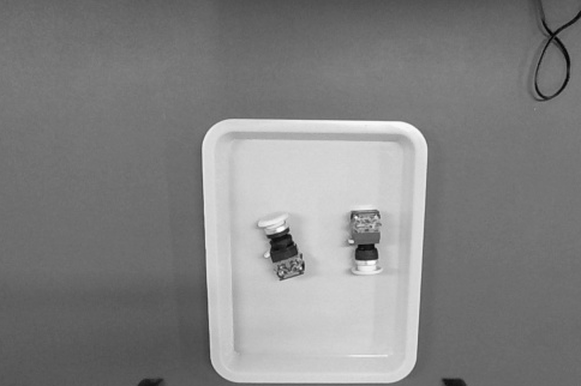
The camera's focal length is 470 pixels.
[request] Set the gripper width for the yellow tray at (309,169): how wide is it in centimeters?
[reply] 26.7
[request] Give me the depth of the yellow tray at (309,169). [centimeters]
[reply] 57.6
